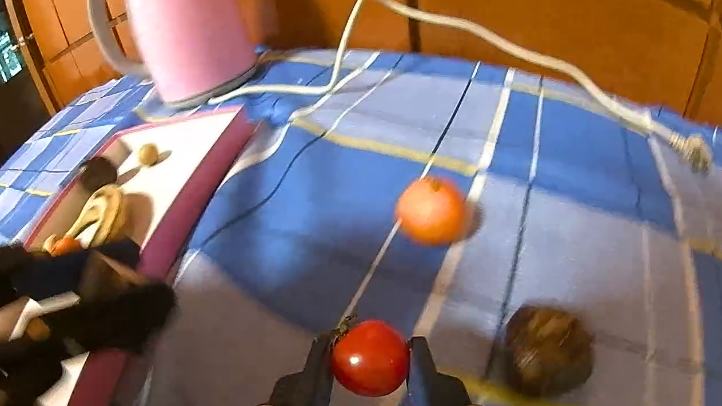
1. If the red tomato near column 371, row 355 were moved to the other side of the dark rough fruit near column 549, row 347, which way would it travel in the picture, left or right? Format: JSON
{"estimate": "right"}
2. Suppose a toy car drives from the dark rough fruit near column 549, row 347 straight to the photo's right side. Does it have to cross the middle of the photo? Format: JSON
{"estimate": "no"}
